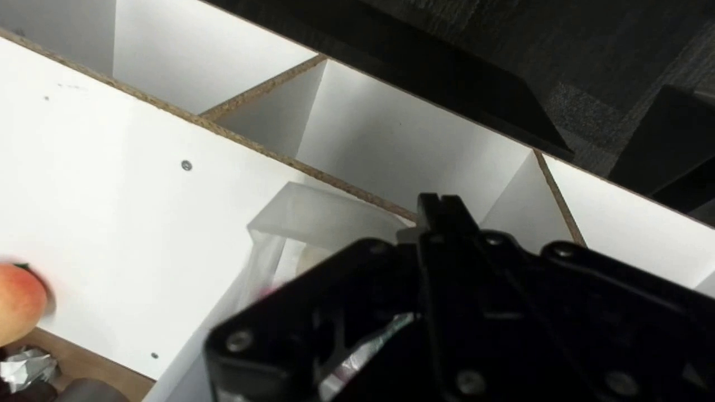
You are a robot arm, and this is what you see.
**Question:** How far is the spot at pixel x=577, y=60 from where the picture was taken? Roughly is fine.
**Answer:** 89 centimetres

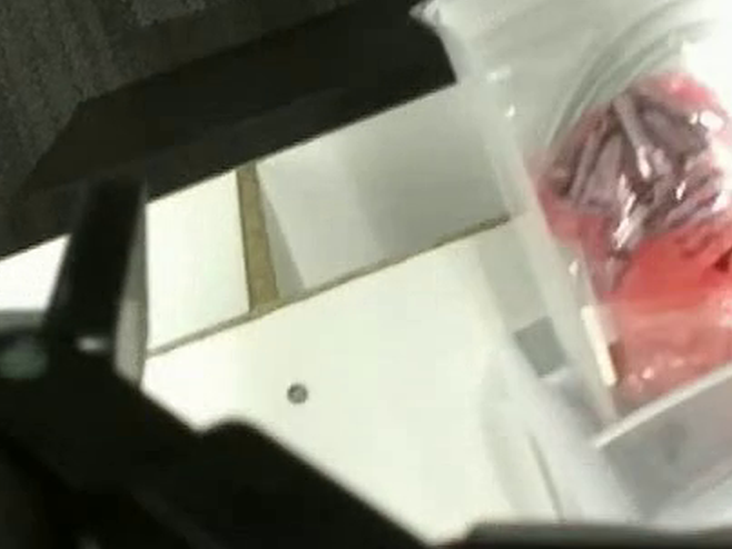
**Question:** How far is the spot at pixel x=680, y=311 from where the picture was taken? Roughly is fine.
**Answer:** 42 centimetres

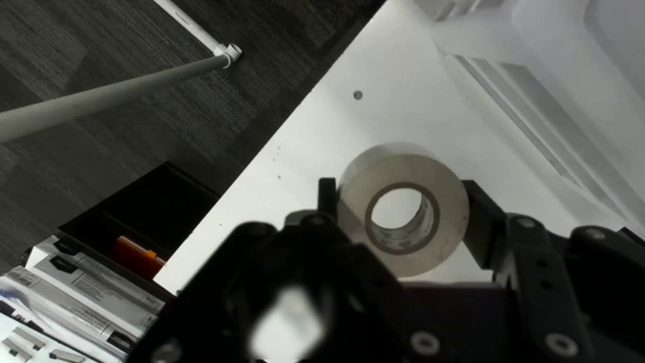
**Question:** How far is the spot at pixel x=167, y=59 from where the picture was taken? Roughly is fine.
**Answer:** 111 centimetres

